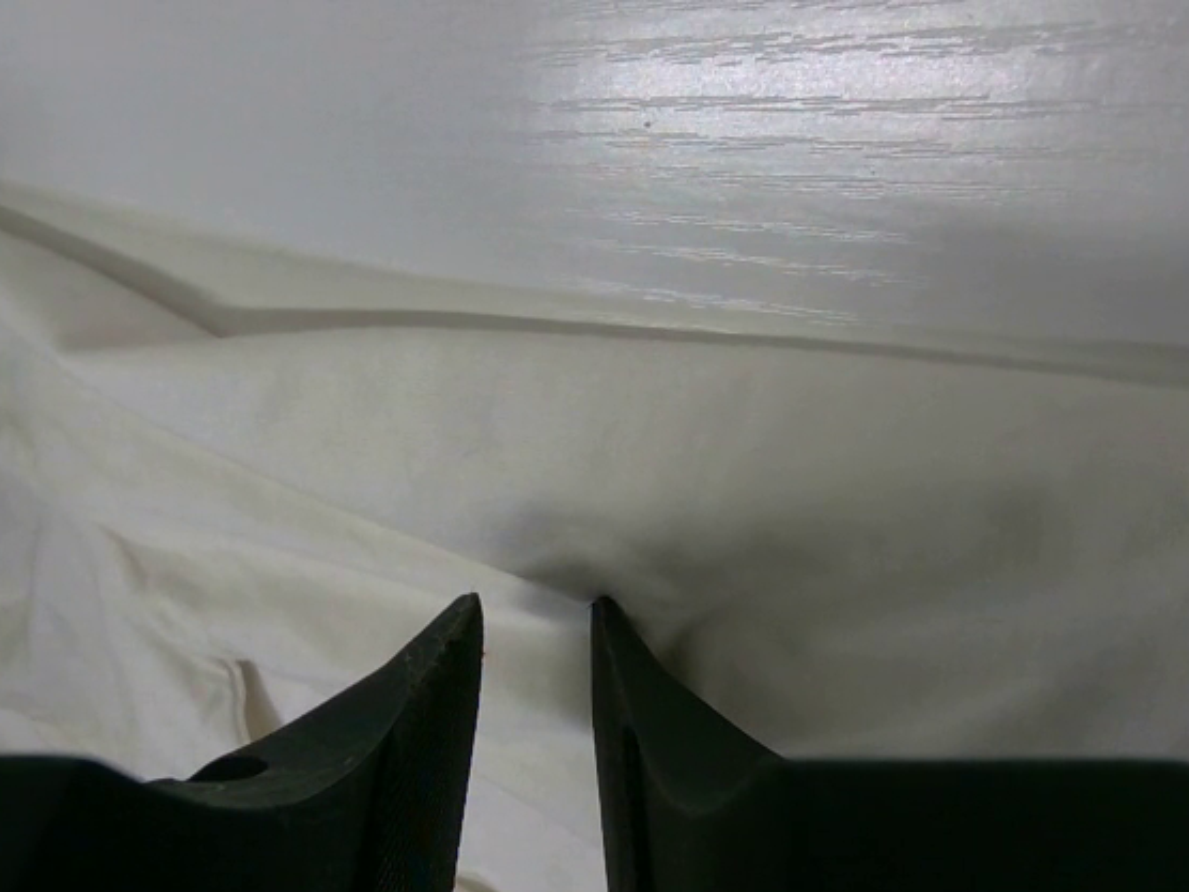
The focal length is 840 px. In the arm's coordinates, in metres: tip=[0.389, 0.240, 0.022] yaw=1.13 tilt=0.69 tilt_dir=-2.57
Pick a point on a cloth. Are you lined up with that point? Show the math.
Cloth: at (167, 508)
Where the gripper would land if lowered vertically: (556, 597)
Offset right in the picture ≈ -0.119 m
Offset up in the picture ≈ -0.017 m (measured parallel to the ground, though from here the point appears above the landing spot)
Picture right, in the arm's axes = (cos(yaw), sin(yaw)) = (cos(1.13), sin(1.13)) = (0.427, 0.904)
Picture up, in the arm's axes = (-sin(yaw), cos(yaw)) = (-0.904, 0.427)
Move = offset right * picture right + offset up * picture up = -0.119 * (0.427, 0.904) + (-0.017) * (-0.904, 0.427) = (-0.035, -0.115) m
Target = tip + move = (0.389, 0.240) + (-0.035, -0.115) = (0.354, 0.125) m
Distance to move = sqrt((-0.035)^2 + (-0.115)^2) = 0.120 m
Lined up (within 0.02 m)? 0.120 >= 0.02, so no
